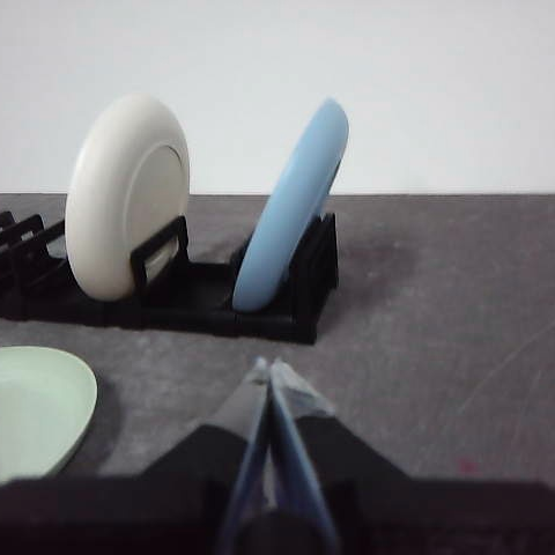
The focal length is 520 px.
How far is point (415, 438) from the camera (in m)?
0.331
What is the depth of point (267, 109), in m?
0.772
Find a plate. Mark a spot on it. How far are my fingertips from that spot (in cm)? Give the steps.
Where the fingertips would meet: pixel (270, 376), depth ≈ 13.4 cm
Plate: pixel (128, 190), depth ≈ 43.2 cm
Forward = object depth - fingertip depth = 43.2 - 13.4 = 29.8 cm
Right of the fingertips ≈ -11.7 cm
Down from the fingertips ≈ -9.7 cm
Distance = sqrt(forward^2 + right^2 + down^2) = sqrt(29.8^2 + (-11.7)^2 + (-9.7)^2) = 33.5 cm
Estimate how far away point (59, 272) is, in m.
0.572
